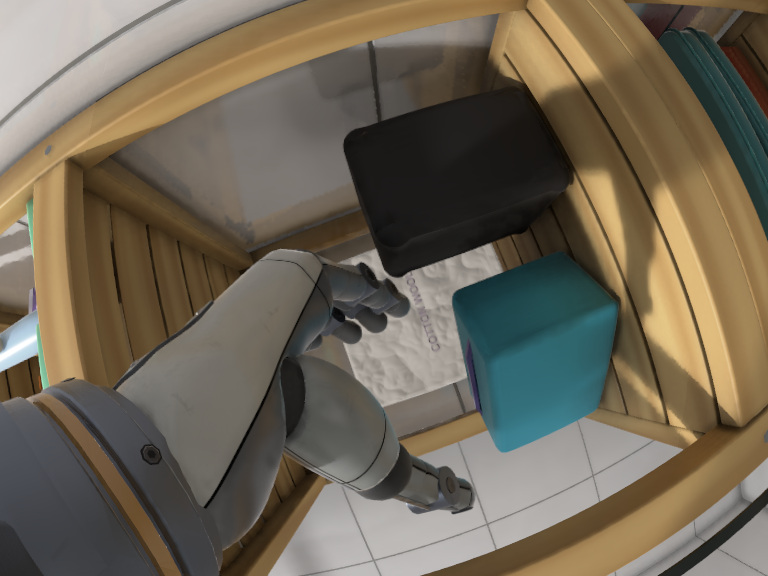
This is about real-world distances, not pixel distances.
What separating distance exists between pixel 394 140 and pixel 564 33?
0.367ft

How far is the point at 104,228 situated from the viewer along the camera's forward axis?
0.694ft

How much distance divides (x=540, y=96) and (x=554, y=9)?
0.060 meters

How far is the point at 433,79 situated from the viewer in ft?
0.901

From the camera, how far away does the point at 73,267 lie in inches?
5.87

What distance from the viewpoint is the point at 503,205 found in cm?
21.0

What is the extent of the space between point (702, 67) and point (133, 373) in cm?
37.1

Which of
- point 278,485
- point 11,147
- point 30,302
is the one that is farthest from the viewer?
point 278,485

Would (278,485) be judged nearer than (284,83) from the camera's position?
No

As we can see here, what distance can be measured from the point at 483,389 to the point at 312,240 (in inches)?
11.61

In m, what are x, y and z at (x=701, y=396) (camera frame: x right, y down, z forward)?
(0.159, 0.054, 0.147)

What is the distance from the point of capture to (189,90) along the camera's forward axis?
16.2 cm

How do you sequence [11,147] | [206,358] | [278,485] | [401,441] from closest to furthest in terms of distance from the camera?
[206,358], [11,147], [278,485], [401,441]

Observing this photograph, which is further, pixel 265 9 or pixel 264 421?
pixel 265 9

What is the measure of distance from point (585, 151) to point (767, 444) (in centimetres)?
18.3

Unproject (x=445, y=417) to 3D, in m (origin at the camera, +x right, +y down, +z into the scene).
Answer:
(0.079, 0.167, 0.485)

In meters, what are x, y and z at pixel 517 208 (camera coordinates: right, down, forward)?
(0.080, -0.048, 0.225)

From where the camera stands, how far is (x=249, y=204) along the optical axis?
367 mm

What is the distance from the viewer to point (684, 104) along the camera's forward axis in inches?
5.66

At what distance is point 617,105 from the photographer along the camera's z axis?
14.7cm

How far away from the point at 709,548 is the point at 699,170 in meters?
0.180

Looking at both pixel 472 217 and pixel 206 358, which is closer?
pixel 206 358

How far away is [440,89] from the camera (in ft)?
0.953
